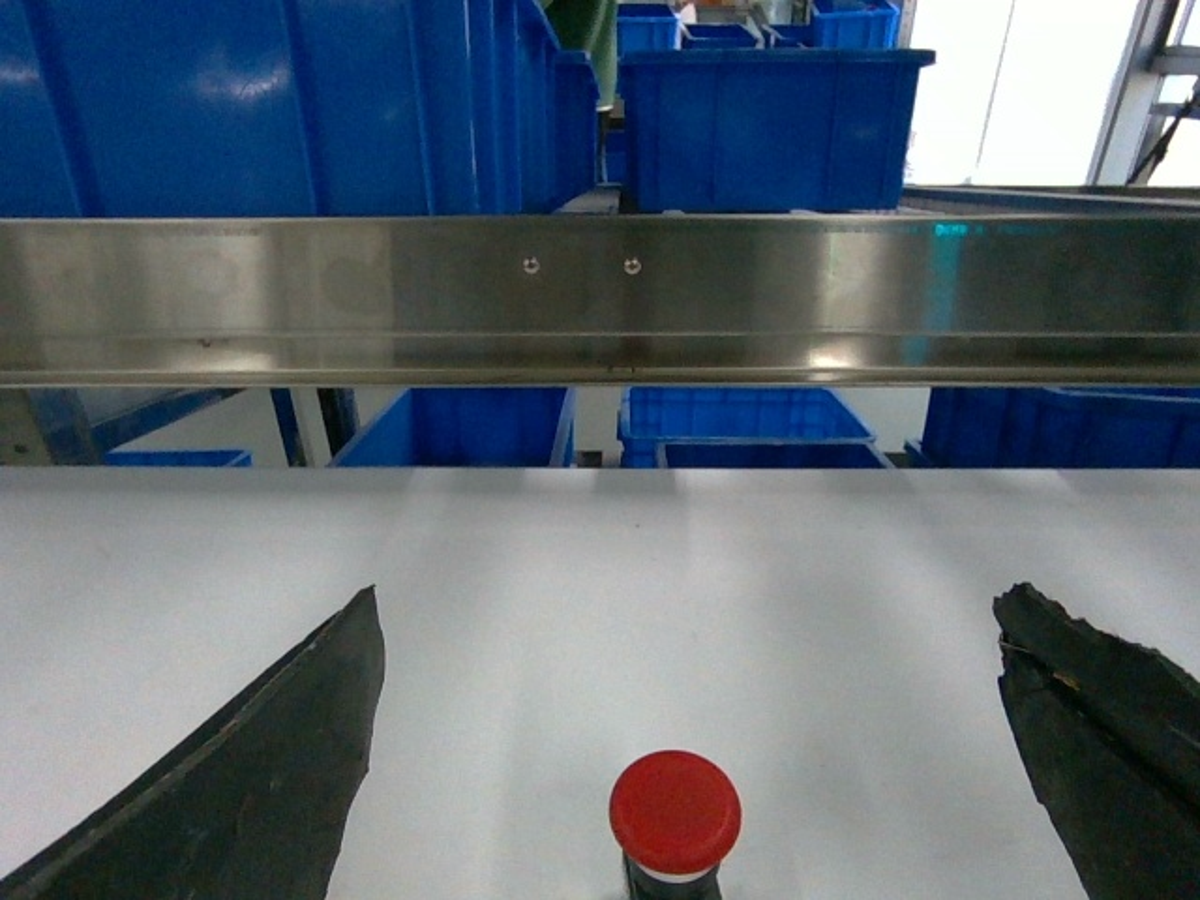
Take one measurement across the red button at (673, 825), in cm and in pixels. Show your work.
True size ≈ 3.6 cm
Edge pixels: (610, 825), (741, 825)
Apparent size = 741 - 610 = 131 px
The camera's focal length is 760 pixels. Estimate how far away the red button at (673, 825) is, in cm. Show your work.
Distance = focal length · true size / apparent size = 760 · 3.6 / 131 = 20.9 cm
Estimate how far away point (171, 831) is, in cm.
6.6
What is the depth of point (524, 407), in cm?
152.0
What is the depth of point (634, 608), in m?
0.406
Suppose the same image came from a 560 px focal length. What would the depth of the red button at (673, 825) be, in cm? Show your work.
Distance = focal length · true size / apparent size = 560 · 3.6 / 131 = 15.4 cm
